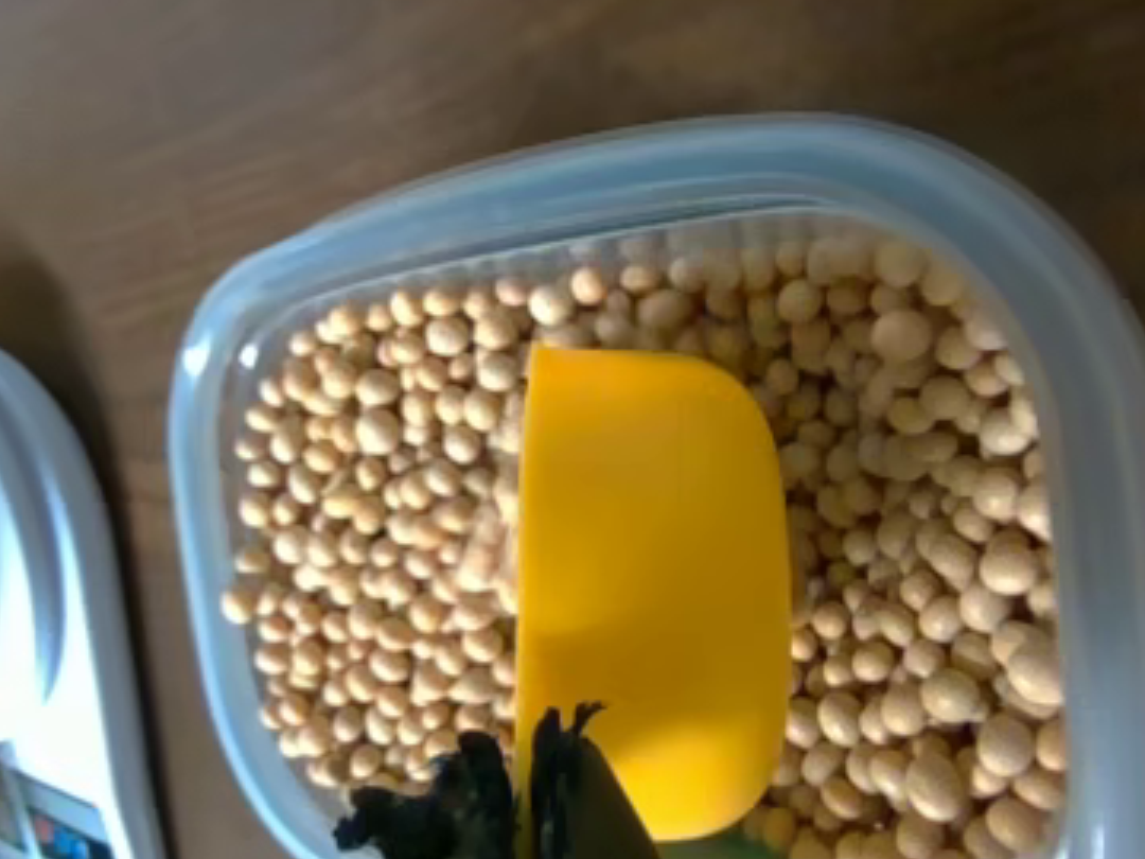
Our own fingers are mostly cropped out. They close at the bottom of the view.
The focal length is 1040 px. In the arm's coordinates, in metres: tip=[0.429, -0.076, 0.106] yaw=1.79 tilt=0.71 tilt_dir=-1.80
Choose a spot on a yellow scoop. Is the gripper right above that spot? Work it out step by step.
Yellow scoop: at (650, 475)
Where the gripper would land: (630, 748)
Error right in the image ≈ -0.005 m
Error up in the image ≈ 0.029 m
Image right, in the arm's axes = (cos(yaw), sin(yaw)) = (cos(1.79), sin(1.79)) = (-0.217, 0.976)
Image up, in the arm's axes = (-sin(yaw), cos(yaw)) = (-0.976, -0.217)
Move = error right × image right + error up × image up = -0.005 × (-0.217, 0.976) + 0.029 × (-0.976, -0.217) = (-0.027, -0.011) m
Goal = tip + move = (0.429, -0.076) + (-0.027, -0.011) = (0.402, -0.087) m
Length of the move = √((-0.027)² + (-0.011)²) = 0.029 m
Lined up (within 0.02 m)? 0.029 ≥ 0.02, so no
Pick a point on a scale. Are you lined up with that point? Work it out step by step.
Scale: at (36, 739)
Where the gripper would land: (630, 748)
Error right in the image ≈ -0.294 m
Error up in the image ≈ -0.107 m
Image right, in the arm's axes = (cos(yaw), sin(yaw)) = (cos(1.79), sin(1.79)) = (-0.217, 0.976)
Image up, in the arm's axes = (-sin(yaw), cos(yaw)) = (-0.976, -0.217)
Move = error right × image right + error up × image up = -0.294 × (-0.217, 0.976) + (-0.107) × (-0.976, -0.217) = (0.168, -0.264) m
Goal = tip + move = (0.429, -0.076) + (0.168, -0.264) = (0.597, -0.340) m
Length of the move = √(0.168² + (-0.264)²) = 0.313 m
Lined up (within 0.02 m)? 0.313 ≥ 0.02, so no
